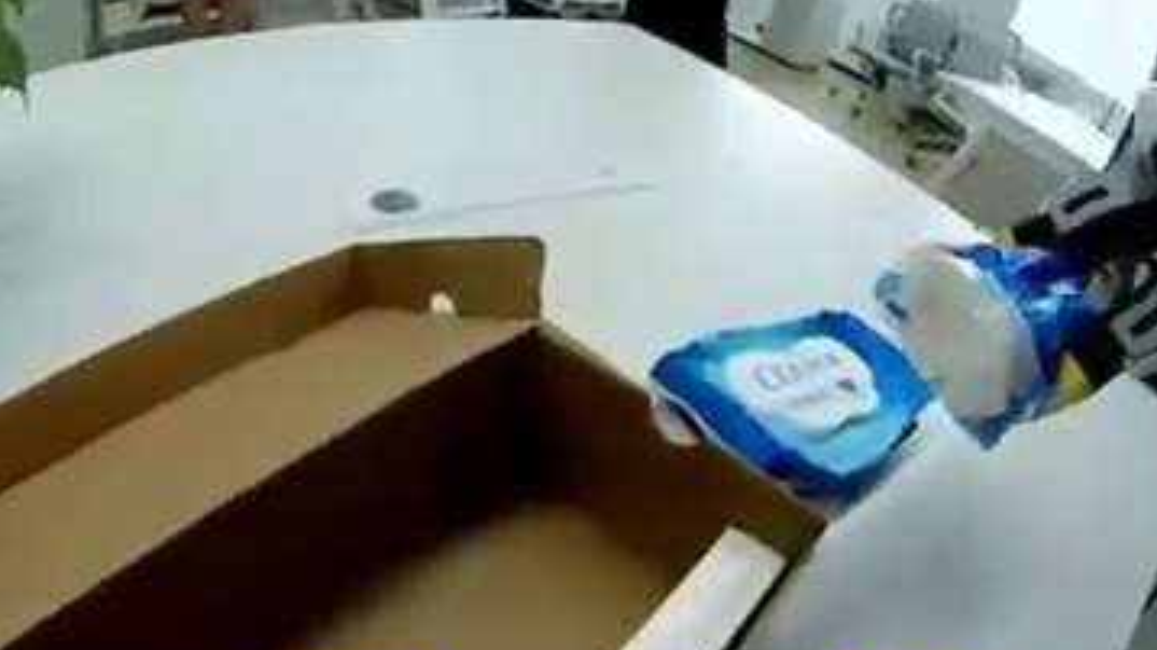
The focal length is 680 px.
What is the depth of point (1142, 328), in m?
0.24
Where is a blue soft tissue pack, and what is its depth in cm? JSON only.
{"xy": [816, 396], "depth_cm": 40.1}
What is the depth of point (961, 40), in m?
3.67
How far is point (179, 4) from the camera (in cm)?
199.0
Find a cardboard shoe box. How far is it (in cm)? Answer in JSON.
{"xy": [347, 470], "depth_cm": 24.1}
